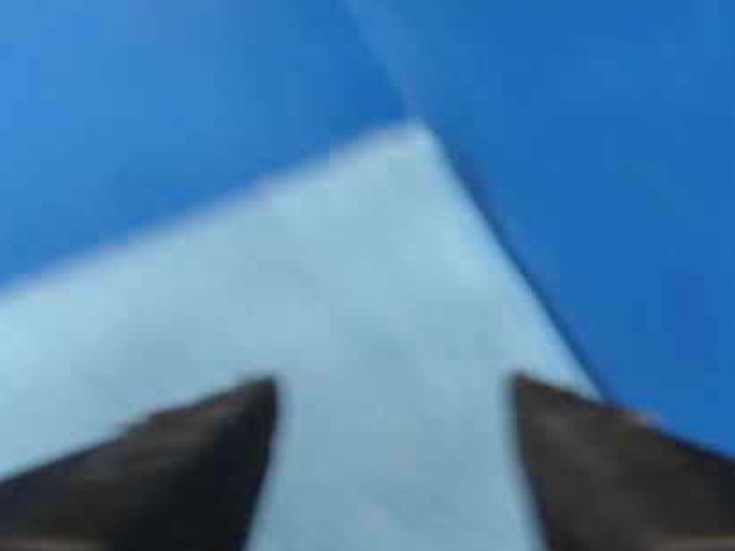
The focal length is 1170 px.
> Looking at this photo, what's the depth of the spot at [27, 166], in millimetres?
Approx. 367 mm
> Looking at this photo, what's the depth of the spot at [305, 440], in millimetres?
Approx. 312 mm
> Less than 850 mm from the camera: is that where the spot at [692, 195] is?
Yes
> Going by depth from the camera, is the spot at [117, 31] the nearer one relative to the spot at [604, 285]?
No
> What's the camera depth reading for the spot at [301, 184], in millimetres?
Approx. 354 mm
> Estimate depth: the spot at [314, 233]. Give it in millimetres.
Approx. 345 mm
